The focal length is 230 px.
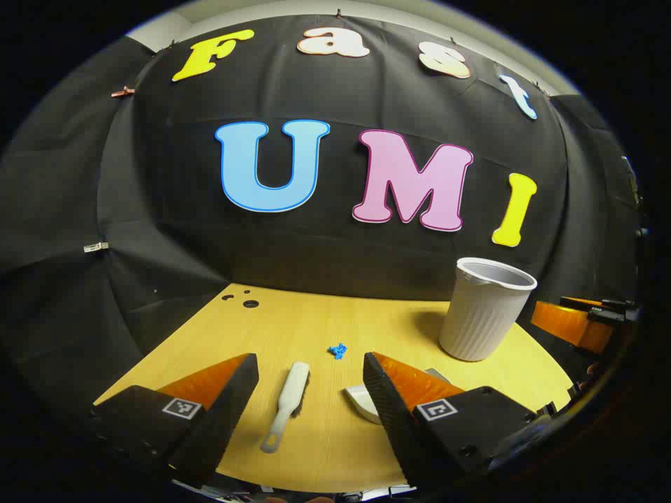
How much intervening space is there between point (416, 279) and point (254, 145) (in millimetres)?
714

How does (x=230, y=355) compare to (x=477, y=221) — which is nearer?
(x=230, y=355)

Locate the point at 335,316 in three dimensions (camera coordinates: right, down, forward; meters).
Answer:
(0.002, 0.224, 0.659)

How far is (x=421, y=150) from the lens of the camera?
1.908 ft

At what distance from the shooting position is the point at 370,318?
654 mm

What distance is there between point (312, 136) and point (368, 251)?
0.432 meters

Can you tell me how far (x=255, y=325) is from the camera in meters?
0.556

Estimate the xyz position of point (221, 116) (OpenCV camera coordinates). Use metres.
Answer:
(-0.346, -0.501, 0.523)

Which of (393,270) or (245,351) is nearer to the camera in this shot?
(245,351)

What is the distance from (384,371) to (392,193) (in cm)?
60.9

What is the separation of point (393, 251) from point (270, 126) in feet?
1.930

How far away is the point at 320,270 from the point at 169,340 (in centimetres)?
52.2

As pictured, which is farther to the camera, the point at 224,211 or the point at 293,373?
the point at 224,211

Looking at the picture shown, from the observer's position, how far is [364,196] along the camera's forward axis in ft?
2.105

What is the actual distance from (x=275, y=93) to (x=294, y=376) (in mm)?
846

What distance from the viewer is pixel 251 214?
65.8 cm

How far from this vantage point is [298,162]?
591mm

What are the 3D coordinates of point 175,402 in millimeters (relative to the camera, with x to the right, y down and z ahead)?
(-63, 71, 53)

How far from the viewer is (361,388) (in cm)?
36.2

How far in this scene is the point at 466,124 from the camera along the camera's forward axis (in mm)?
521

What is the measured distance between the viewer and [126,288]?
1.637 ft
